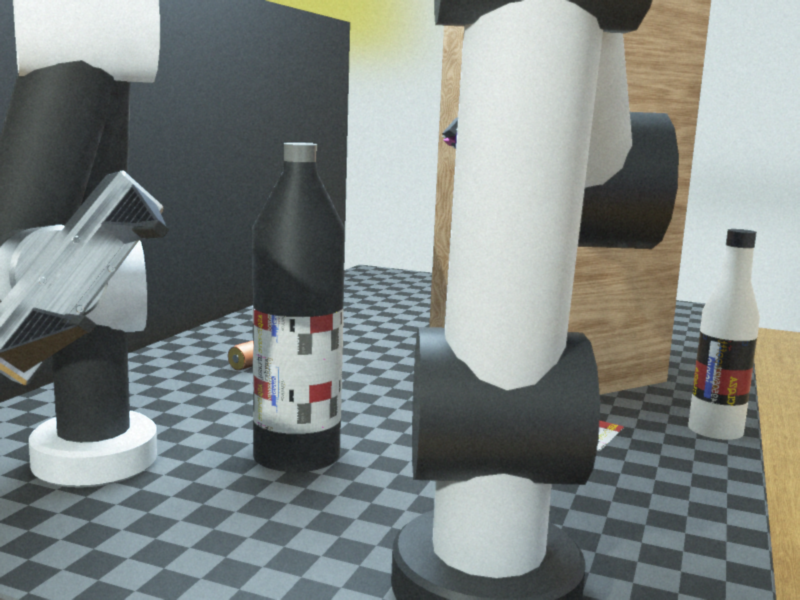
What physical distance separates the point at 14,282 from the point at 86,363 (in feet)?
0.709

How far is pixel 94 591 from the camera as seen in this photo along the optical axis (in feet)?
1.958

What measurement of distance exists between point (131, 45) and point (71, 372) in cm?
31.0

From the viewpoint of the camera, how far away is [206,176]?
52.98 inches

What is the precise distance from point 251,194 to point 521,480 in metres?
1.034

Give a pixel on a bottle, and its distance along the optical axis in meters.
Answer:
(298,320), 0.767 meters

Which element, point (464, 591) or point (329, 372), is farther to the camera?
point (329, 372)

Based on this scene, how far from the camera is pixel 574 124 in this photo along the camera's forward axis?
0.487 m

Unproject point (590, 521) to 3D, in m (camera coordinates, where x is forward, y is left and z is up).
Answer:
(0.728, -0.167, -0.195)

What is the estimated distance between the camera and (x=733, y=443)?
916mm

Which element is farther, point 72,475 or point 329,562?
point 72,475

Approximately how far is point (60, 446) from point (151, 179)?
0.560 m

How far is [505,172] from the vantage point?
0.490 meters

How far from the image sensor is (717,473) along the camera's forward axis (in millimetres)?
837

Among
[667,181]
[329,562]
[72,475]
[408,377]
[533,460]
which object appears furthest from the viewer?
[408,377]

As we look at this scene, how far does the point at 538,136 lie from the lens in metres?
0.481

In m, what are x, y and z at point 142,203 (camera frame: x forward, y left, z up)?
(0.534, 0.166, 0.062)

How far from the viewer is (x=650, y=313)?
107.6 cm
